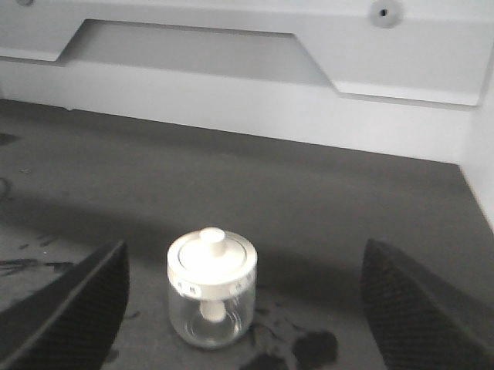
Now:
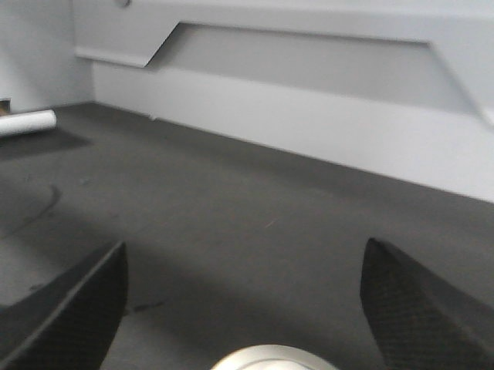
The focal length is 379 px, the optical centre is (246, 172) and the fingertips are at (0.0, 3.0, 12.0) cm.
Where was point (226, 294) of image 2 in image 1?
[169, 230]
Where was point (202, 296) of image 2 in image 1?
[152, 233]
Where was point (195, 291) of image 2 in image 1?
[147, 231]
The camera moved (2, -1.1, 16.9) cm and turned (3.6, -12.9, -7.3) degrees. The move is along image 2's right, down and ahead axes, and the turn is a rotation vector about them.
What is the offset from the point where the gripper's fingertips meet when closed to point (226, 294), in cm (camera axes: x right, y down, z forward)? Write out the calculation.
Same point in image 1: (169, 230)
Lens distortion: small
With the camera's turn undone = (169, 230) rotated by (-3.6, 12.9, 7.3) degrees = (247, 248)
Shift in y = 248 - 294 = -46 px
Pixels from centre = 248 - 172 = 76 px
Depth = (focal length * move down - pixels from centre * move ahead) / shift = (379 * (-1.1) - 76 * 16.9) / (-46) = (-416.9 - 1284.4) / (-46) = -1701.3 / (-46) = 37.0 cm
Right of the camera = (x - centre x) * depth / focal length = (226 - 246) * 37.0 / 379 = -2.0 cm
Down from the camera = (y - centre y) * depth / focal length = (294 - 172) * 37.0 / 379 = 11.9 cm
From the fingertips = (right, down, depth) - fingertips = (-2.0, 11.9, 37.0) - (0.0, 3.0, 12.0) = (-2.0, 8.9, 25.0) cm
Between the fingers? no
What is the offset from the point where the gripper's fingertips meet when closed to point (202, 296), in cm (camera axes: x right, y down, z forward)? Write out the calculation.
Same point in image 1: (152, 233)
Lens distortion: small
With the camera's turn undone = (152, 233) rotated by (-3.6, 12.9, 7.3) degrees = (230, 249)
Shift in y = 249 - 296 = -47 px
Pixels from centre = 249 - 172 = 77 px
Depth = (focal length * move down - pixels from centre * move ahead) / shift = (379 * (-1.1) - 77 * 16.9) / (-47) = (-416.9 - 1301.3) / (-47) = -1718.2 / (-47) = 36.6 cm
Right of the camera = (x - centre x) * depth / focal length = (202 - 246) * 36.6 / 379 = -4.2 cm
Down from the camera = (y - centre y) * depth / focal length = (296 - 172) * 36.6 / 379 = 12.0 cm
From the fingertips = (right, down, depth) - fingertips = (-4.2, 12.0, 36.6) - (0.0, 3.0, 12.0) = (-4.2, 9.0, 24.6) cm
Between the fingers? no
